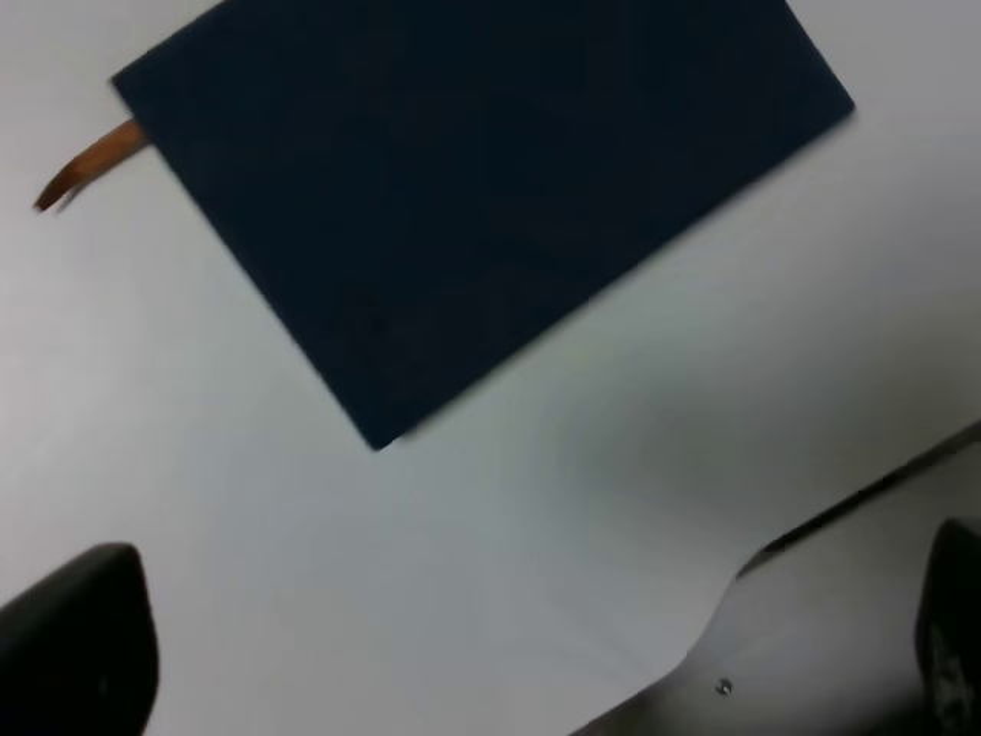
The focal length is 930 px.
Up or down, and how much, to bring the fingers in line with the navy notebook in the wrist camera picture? up 7 mm
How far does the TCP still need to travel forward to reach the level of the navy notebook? approximately 230 mm
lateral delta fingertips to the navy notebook left 11 mm
